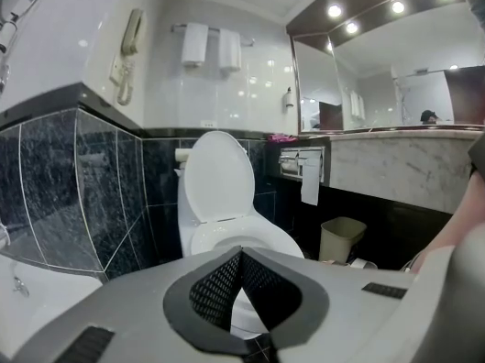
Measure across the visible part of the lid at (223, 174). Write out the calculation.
True size ≈ 35.1 cm
Endpoints: (184, 181), (252, 170)
Apparent size = √((252 − 184)² + (181 − 170)²) = 69 px
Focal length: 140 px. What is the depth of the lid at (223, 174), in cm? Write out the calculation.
Distance from the camera = focal length × true size ÷ apparent size = 140 × 35.1 ÷ 69 = 71.2 cm
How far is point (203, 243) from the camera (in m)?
0.468
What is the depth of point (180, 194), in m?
0.678
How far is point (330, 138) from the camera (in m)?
0.534
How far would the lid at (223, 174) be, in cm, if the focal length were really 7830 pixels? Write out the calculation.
Distance from the camera = focal length × true size ÷ apparent size = 7830 × 35.1 ÷ 69 = 3983.1 cm
